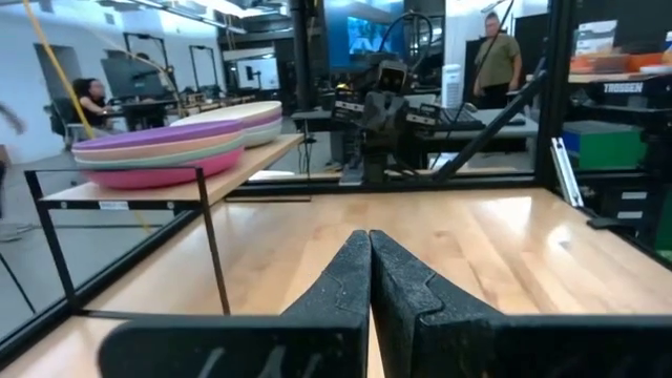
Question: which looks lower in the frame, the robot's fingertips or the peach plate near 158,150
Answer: The robot's fingertips are lower in the frame.

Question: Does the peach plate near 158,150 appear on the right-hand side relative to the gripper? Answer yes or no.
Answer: no

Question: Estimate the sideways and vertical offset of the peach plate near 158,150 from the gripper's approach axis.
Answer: Move the gripper 196 mm left and 22 mm down.

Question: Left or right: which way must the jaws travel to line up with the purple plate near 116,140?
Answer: That's left.

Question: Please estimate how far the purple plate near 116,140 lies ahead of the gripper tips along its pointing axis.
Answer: Around 264 mm forward.

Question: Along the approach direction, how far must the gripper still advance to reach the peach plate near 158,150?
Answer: Roughly 244 mm.

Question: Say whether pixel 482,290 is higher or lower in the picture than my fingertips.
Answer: In the picture, pixel 482,290 appears lower than the fingertips.

